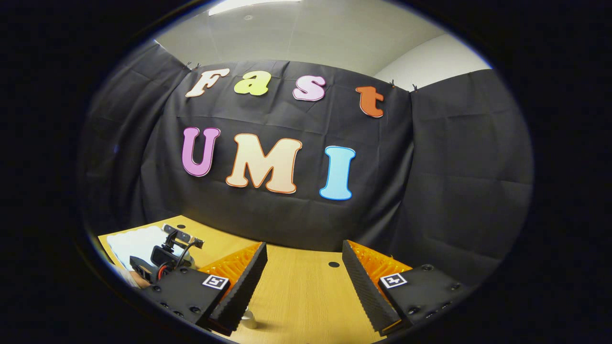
So how far away from us is the point at (251, 87) in this picture? Answer: 75.7 centimetres
What is the range offset of the point at (312, 249) behind the point at (304, 272)? Answer: 21.9 centimetres
Looking at this photo, what's the depth of the point at (340, 144)? Answer: 78.6 centimetres
Say the depth of the point at (313, 166). Answer: 77.0 centimetres
How far is the point at (349, 131) from where the picture was taken? Answer: 79.2 centimetres
How far back from the lens is the point at (273, 193)? Answer: 74.5 centimetres
Quick check: how far is the point at (251, 87) from the point at (313, 166)? Answer: 68.9 centimetres
